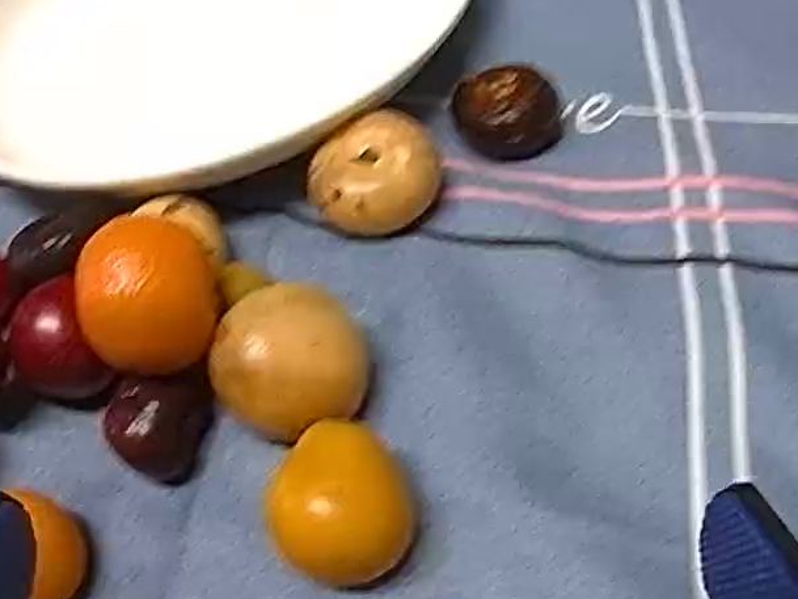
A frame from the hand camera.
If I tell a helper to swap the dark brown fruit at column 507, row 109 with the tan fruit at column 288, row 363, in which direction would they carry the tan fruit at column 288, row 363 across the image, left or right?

Right.

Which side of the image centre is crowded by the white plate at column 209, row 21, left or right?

Left.

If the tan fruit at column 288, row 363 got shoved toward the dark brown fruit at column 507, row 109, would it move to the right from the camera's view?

Yes.

